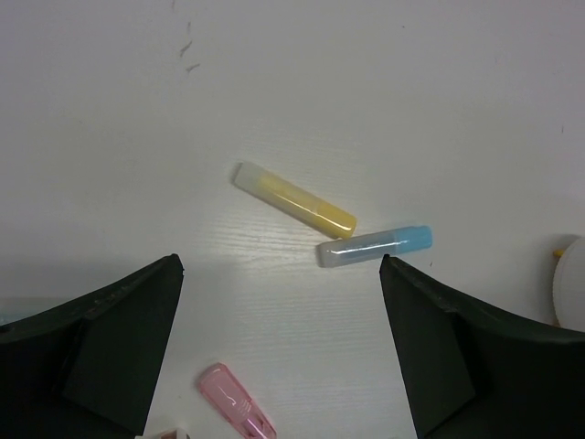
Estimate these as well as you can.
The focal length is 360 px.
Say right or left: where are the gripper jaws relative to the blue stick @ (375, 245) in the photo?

Left.

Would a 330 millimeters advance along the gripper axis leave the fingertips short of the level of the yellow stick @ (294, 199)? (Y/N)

N.

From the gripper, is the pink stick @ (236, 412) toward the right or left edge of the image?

Left.

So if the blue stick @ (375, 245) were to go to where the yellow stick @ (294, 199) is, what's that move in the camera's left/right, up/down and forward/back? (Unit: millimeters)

77 millimeters to the left, then 42 millimeters up, then 26 millimeters back.

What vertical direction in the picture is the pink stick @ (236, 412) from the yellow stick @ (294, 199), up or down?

Down.

